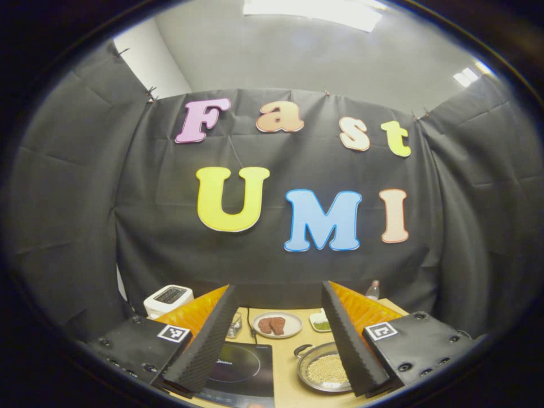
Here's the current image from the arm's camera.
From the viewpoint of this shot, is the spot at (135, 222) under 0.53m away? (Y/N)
N
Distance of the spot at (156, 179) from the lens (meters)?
From the lens, the spot at (156, 179) is about 0.845m away.
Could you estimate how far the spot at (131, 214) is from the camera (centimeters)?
From the viewpoint of this photo, the spot at (131, 214) is 78.8cm away.
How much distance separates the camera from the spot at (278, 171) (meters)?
In this image, the depth of the spot at (278, 171) is roughly 0.887m.
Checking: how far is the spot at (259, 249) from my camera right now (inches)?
In camera coordinates, the spot at (259, 249) has a depth of 32.6in.
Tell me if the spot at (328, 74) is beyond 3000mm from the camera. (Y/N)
N
